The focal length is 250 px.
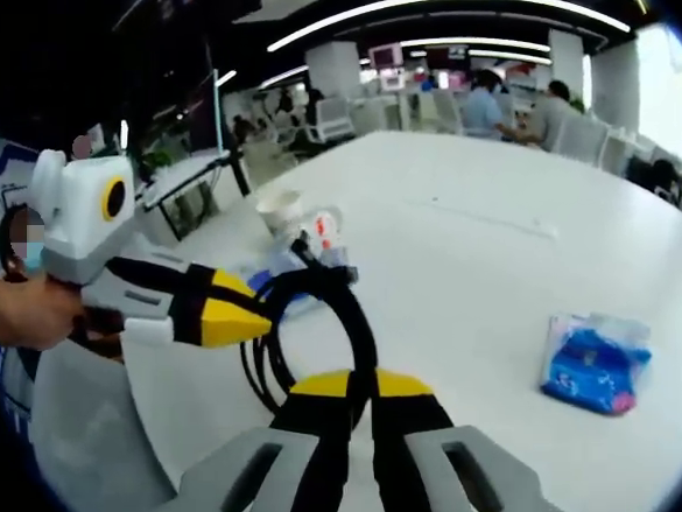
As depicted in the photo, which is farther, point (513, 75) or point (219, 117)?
point (513, 75)

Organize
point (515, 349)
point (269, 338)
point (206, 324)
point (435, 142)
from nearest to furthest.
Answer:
point (206, 324) → point (269, 338) → point (515, 349) → point (435, 142)

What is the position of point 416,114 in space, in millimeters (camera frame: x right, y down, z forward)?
(1471, -2847, 4208)

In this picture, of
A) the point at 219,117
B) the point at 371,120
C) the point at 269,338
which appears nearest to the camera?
the point at 269,338

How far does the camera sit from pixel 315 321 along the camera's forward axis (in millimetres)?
277

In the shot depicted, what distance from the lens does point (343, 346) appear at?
242 mm

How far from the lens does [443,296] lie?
0.863 feet

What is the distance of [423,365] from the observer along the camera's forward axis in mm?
206

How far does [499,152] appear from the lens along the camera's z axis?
616 millimetres

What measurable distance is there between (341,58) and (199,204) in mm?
4803

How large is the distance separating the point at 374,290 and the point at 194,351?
254 millimetres

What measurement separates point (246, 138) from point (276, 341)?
6.060 metres

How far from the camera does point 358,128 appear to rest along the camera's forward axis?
10.758 ft

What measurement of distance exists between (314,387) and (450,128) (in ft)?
7.442

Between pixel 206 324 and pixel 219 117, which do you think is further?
pixel 219 117

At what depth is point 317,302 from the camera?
284mm

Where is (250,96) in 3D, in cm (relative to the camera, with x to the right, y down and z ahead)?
(-220.6, -375.6, 465.8)

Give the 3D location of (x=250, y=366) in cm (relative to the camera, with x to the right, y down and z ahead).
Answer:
(-10.2, 12.1, 24.1)

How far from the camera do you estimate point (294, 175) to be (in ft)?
2.365

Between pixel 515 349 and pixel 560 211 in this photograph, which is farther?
pixel 560 211

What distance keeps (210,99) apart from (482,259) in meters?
0.722

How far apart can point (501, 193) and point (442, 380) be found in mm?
412

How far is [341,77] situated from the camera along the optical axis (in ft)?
14.508
